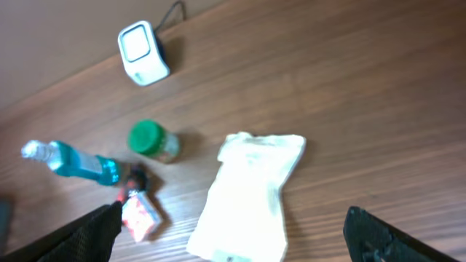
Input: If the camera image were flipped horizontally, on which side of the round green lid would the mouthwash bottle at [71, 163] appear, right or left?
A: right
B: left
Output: A: right
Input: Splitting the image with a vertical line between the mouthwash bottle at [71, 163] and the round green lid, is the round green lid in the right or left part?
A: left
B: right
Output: B: right
